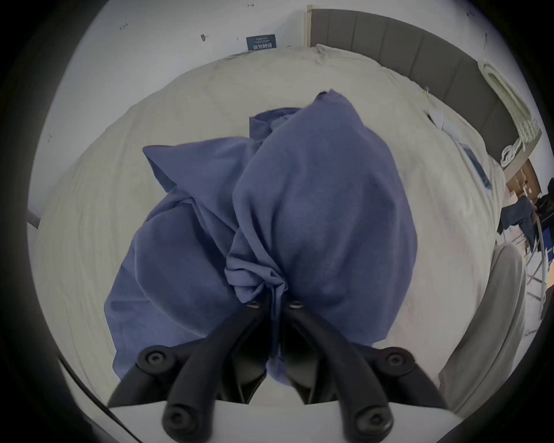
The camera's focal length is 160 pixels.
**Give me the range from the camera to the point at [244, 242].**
10.7 centimeters

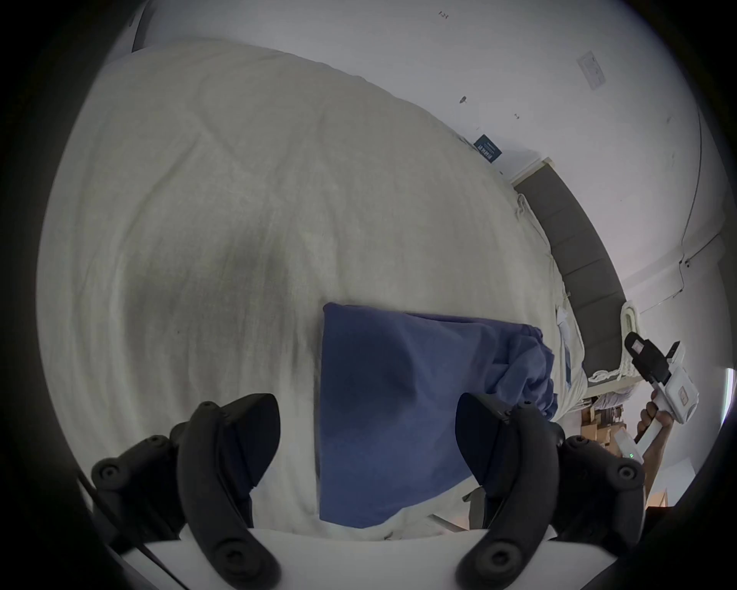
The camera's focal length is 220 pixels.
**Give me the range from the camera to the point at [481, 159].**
81.1 centimeters

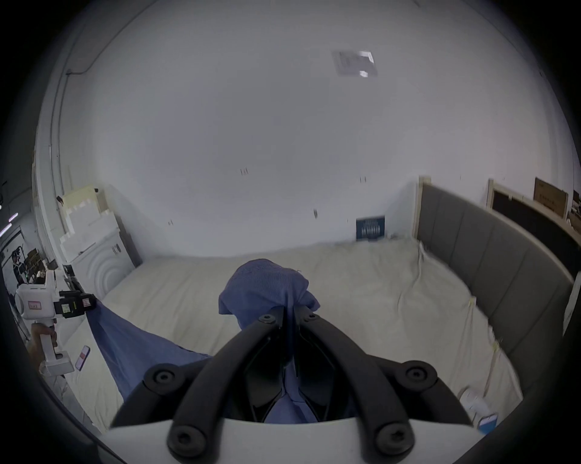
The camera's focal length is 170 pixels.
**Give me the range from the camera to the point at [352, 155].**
77.8 centimeters

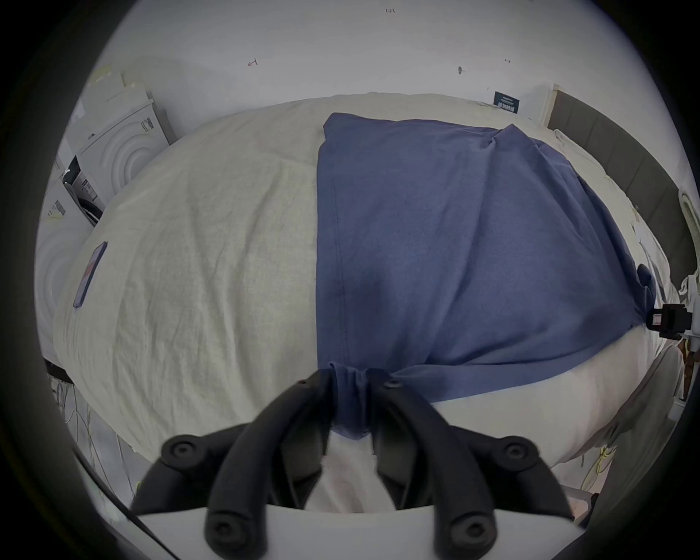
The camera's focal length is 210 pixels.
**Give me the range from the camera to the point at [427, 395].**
11.0 centimeters

